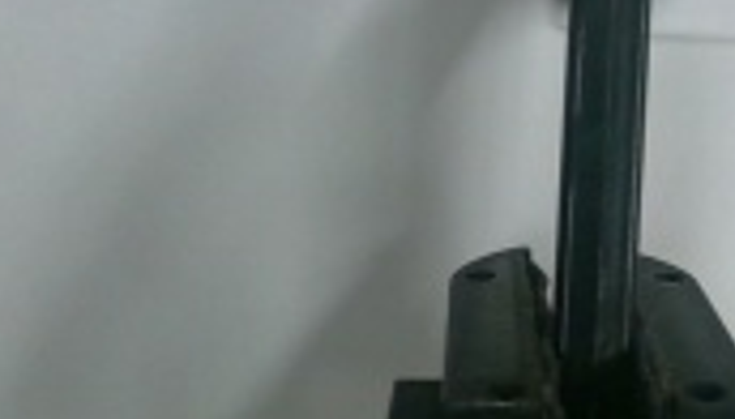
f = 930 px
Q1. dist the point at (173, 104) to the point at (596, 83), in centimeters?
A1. It's about 8.9 centimeters.

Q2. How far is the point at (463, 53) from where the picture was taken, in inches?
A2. Maybe 6.0 inches.

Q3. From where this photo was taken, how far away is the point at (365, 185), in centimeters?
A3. Approximately 15.3 centimeters.

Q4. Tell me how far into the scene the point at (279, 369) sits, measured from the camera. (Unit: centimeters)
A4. 15.2 centimeters.

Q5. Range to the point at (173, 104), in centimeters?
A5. The point at (173, 104) sits about 15.7 centimeters away.

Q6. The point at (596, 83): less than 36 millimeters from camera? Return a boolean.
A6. False

